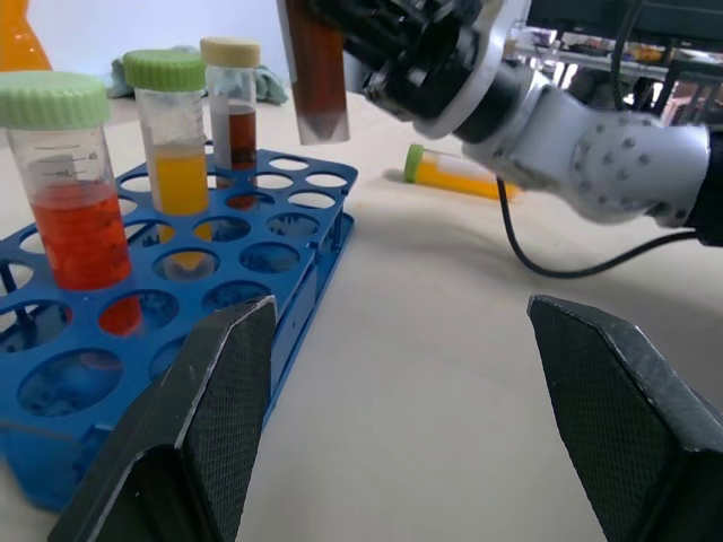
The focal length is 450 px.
### which one is more distant the point at column 445, row 325 or the point at column 71, row 128
The point at column 445, row 325

### How much distance lies between the point at column 216, row 60 and the point at column 430, row 364, point to point? No need to be exact.
~20 cm

### In terms of distance from the camera, does the brown tube @ column 232, row 113 exceed the point at column 430, row 364? (Y/N)
Y

### Under 32 cm from the camera, the point at column 445, row 70? (Y/N)
Y

### I'd like to know the distance between the brown tube @ column 232, row 113 and the point at column 232, row 408. No need to be exact.
~24 cm

### Estimate depth: the point at column 216, row 60. No need to be exact.
~25 cm

### Tell me the distance between the camera and the point at column 232, row 408. No need to be exact.
~7 cm

